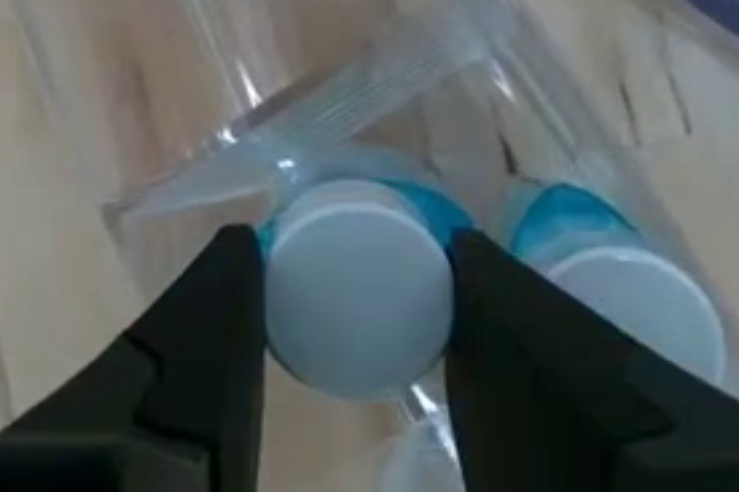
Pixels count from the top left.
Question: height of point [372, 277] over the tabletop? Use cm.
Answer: 10.5 centimeters

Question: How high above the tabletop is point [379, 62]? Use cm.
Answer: 0.0 centimeters

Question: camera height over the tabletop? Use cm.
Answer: 19.9 centimeters

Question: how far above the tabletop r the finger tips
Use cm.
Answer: 9.1 centimeters

